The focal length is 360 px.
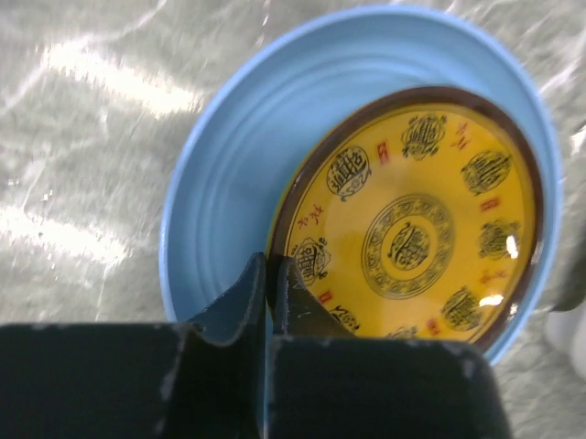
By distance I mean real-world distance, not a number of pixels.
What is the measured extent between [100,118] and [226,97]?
0.051 m

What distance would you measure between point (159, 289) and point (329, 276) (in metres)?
0.078

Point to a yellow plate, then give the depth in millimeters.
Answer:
(412, 238), 171 millimeters

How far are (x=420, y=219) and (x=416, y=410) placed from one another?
0.150m

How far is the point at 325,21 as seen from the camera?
0.503ft

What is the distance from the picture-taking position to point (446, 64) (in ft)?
0.580

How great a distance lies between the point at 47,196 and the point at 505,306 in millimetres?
224

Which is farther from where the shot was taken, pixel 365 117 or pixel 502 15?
pixel 502 15

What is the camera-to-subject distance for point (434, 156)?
16.1cm

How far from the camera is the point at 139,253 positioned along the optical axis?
0.519 ft

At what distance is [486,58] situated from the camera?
0.588ft

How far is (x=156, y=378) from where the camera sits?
0.031 meters

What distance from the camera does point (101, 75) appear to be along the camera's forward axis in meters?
0.139

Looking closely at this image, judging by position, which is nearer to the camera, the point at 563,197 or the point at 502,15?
the point at 502,15

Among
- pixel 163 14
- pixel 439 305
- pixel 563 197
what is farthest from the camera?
pixel 563 197

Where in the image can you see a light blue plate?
(238, 165)

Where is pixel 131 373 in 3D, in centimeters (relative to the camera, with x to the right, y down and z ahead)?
(-1.4, 1.3, 3.1)

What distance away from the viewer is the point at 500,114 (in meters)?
0.161

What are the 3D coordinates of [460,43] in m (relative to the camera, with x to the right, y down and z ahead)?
(0.082, -0.087, 0.173)
